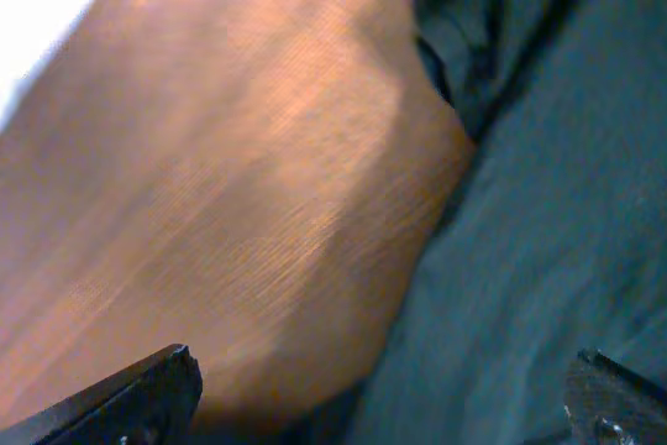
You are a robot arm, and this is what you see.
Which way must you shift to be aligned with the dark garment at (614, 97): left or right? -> right
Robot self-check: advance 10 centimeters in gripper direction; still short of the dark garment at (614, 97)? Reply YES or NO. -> YES
